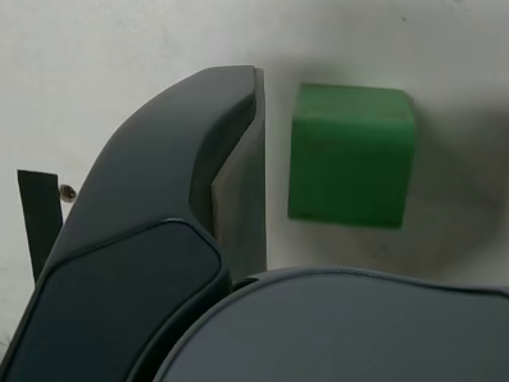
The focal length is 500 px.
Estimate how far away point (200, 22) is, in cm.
19.5
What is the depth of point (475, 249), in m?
0.214
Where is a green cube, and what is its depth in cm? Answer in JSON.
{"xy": [354, 133], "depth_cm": 15.8}
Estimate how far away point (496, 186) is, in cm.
20.1
